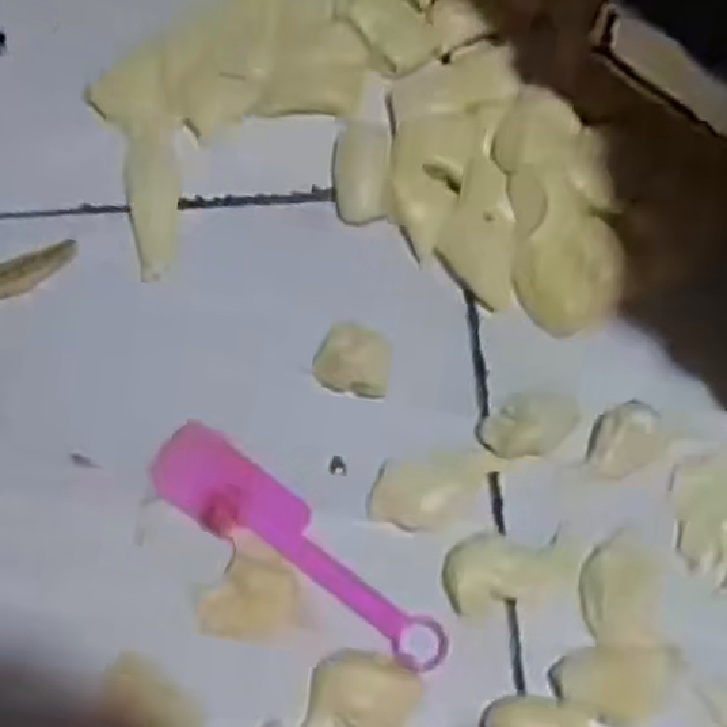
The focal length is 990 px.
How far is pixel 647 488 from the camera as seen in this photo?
54.6 cm

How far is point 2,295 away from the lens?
568mm

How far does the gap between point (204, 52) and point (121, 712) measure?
410 mm

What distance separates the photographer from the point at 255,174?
62.1 cm

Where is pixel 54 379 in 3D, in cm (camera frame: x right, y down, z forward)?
(-17.6, 0.9, 54.9)

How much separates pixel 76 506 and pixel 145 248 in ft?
0.536

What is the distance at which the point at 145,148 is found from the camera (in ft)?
2.028

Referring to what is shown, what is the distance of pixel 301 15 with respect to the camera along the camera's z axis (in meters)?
0.659

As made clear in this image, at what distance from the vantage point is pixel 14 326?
56.3 centimetres

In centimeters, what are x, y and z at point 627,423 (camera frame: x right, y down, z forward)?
(13.7, 3.5, 54.8)

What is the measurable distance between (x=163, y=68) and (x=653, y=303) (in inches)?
13.11

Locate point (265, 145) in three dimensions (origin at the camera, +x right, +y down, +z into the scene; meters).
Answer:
(-0.063, -0.129, 0.628)

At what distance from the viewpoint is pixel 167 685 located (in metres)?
0.468

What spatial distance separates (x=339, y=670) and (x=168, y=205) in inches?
11.69

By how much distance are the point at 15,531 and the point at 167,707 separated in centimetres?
13.1

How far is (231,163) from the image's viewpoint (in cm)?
62.3

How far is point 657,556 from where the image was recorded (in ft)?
1.734
